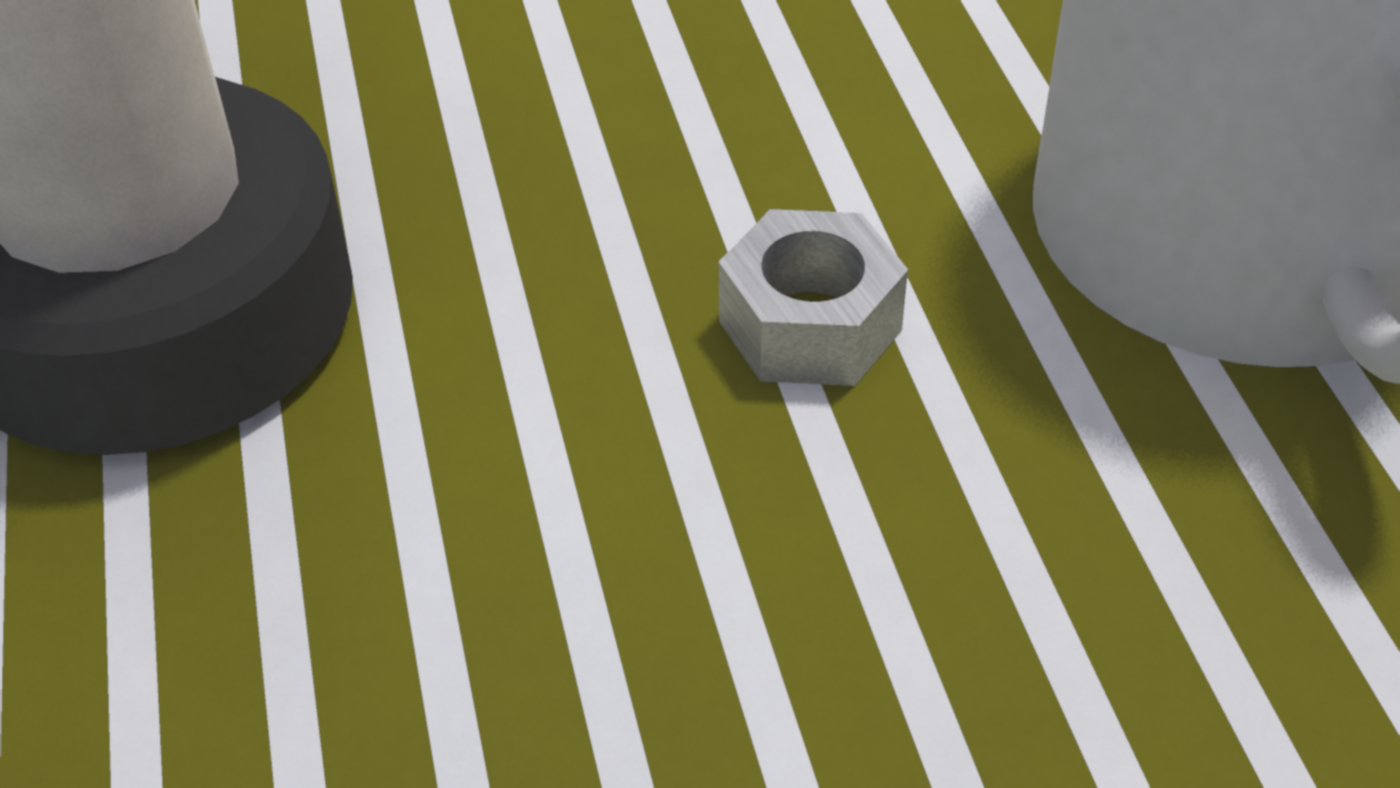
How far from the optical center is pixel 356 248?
0.378 m

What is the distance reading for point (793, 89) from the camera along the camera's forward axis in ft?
1.355

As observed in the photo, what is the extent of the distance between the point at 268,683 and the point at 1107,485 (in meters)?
0.156

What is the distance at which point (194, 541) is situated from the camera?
32.5 centimetres

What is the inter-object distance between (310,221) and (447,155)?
0.068 meters

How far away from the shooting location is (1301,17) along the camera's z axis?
0.963ft

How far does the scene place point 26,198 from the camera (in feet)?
1.021

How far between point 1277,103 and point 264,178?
186 millimetres

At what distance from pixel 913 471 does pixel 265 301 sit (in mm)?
124

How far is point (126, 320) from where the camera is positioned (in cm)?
31.6

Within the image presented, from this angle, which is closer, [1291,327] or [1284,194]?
[1284,194]

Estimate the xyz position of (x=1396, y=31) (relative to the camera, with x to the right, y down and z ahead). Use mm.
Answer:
(114, -60, 292)

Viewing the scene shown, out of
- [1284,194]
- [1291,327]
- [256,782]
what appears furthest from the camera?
[1291,327]

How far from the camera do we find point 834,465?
1.101 feet

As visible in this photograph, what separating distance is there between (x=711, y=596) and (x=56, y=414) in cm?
12.5

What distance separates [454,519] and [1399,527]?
17.3 centimetres

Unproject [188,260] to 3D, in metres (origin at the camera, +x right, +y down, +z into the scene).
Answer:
(-0.094, -0.024, 0.325)

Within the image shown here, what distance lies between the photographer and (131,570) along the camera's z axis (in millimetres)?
321

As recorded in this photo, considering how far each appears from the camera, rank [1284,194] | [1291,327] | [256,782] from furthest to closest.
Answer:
1. [1291,327]
2. [1284,194]
3. [256,782]

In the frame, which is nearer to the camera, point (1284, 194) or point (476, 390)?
point (1284, 194)

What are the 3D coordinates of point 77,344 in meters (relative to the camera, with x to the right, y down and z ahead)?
(-0.110, -0.009, 0.315)

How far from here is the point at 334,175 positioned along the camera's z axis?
1.295ft
